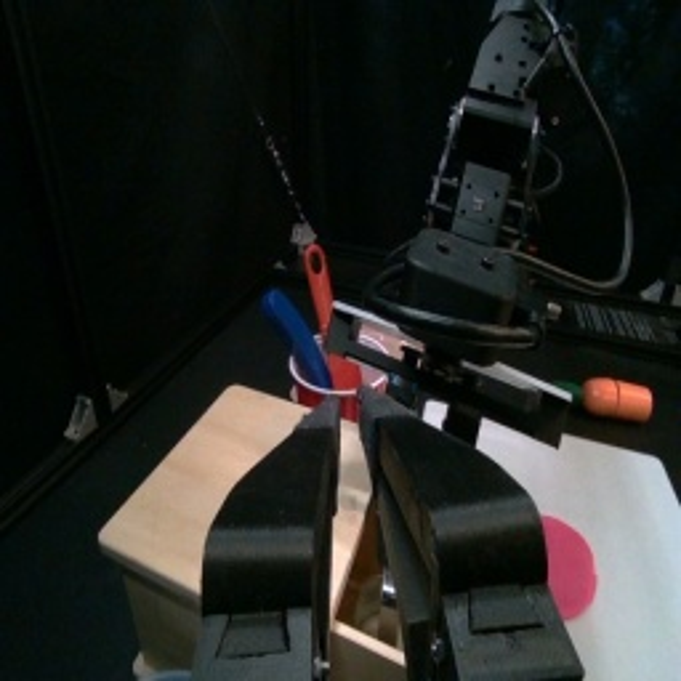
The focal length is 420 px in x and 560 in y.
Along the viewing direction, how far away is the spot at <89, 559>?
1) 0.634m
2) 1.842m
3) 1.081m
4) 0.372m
4
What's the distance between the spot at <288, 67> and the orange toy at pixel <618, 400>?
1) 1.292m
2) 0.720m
2
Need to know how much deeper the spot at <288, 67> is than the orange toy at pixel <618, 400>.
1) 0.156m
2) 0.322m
2
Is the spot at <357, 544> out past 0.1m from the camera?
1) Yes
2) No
1
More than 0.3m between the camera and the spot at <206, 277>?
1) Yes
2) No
1
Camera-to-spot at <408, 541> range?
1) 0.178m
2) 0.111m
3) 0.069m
2
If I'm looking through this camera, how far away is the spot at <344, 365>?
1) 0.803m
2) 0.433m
2
